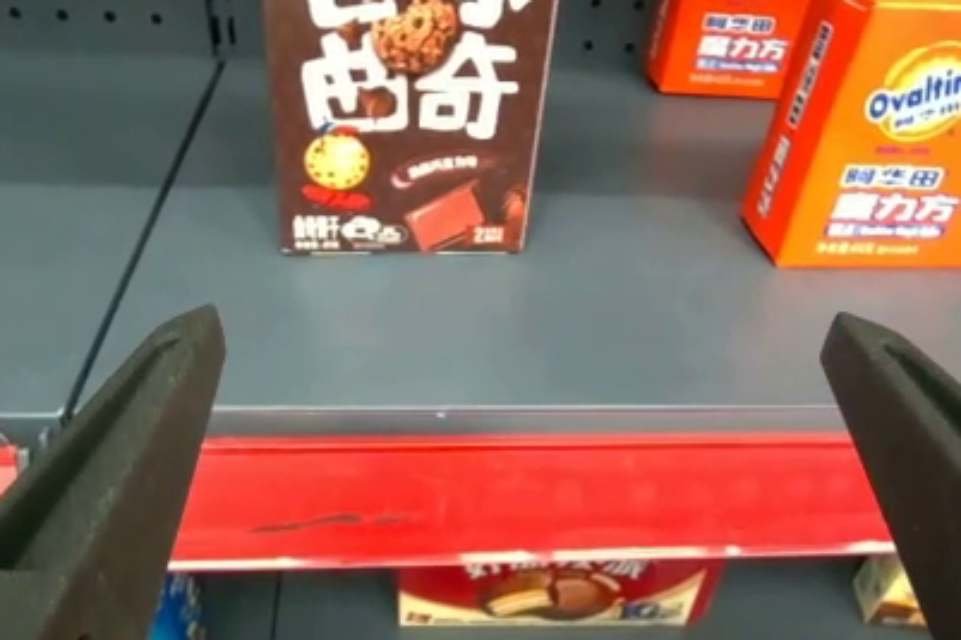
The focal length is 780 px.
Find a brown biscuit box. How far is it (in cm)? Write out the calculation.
Pixel: (411, 10)
Opposite edges: (272, 91), (542, 91)
Size in pixels = 542 - 272 = 270 px
Physical size ~ 9.4 cm
Depth = focal length * physical size / size in pixels = 780 * 9.4 / 270 = 27.2 cm
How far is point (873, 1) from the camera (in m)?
0.256
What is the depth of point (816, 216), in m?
0.301
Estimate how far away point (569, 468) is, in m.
0.241
